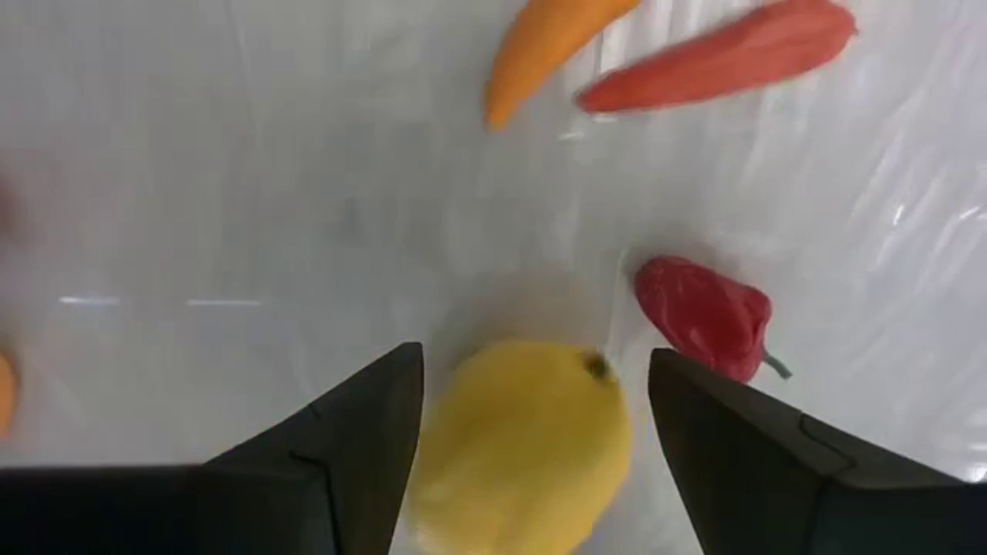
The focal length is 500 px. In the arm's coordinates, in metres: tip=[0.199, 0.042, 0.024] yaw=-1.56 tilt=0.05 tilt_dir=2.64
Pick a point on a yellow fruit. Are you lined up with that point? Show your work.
Yellow fruit: pixel (528, 447)
Where the gripper would land: (542, 332)
Gap right in the image ≈ -0.003 m
Gap up in the image ≈ -0.016 m
Image right, in the arm's axes = (cos(yaw), sin(yaw)) = (cos(-1.56), sin(-1.56)) = (0.011, -1.000)
Image up, in the arm's axes = (-sin(yaw), cos(yaw)) = (1.000, 0.011)
Move = gap right · image right + gap up · image up = -0.003 · (0.011, -1.000) + (-0.016) · (1.000, 0.011) = (-0.016, 0.003) m
New position = tip + move = (0.199, 0.042) + (-0.016, 0.003) = (0.183, 0.045) m
Length of the move = √((-0.016)² + 0.003²) = 0.016 m
Lined up (within 0.02 m)? 0.016 < 0.02, so yes
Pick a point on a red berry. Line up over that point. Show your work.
Red berry: pixel (710, 316)
Where the gripper would land: (542, 332)
Gap right in the image ≈ 0.039 m
Gap up in the image ≈ 0.006 m
Image right, in the arm's axes = (cos(yaw), sin(yaw)) = (cos(-1.56), sin(-1.56)) = (0.011, -1.000)
Image up, in the arm's axes = (-sin(yaw), cos(yaw)) = (1.000, 0.011)
Move = gap right · image right + gap up · image up = 0.039 · (0.011, -1.000) + 0.006 · (1.000, 0.011) = (0.006, -0.039) m
New position = tip + move = (0.199, 0.042) + (0.006, -0.039) = (0.205, 0.003) m
Length of the move = √(0.006² + (-0.039)²) = 0.039 m
Lined up already (within 0.02 m)? 0.039 ≥ 0.02, so no
